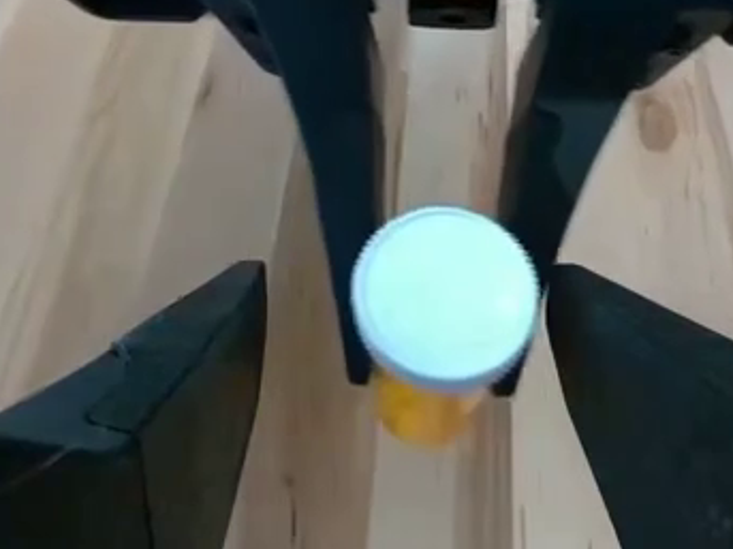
<question>What's the distance from the claw tips to the white cap at 445,278 in centimeters? Return JSON.</question>
<answer>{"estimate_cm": 2}</answer>
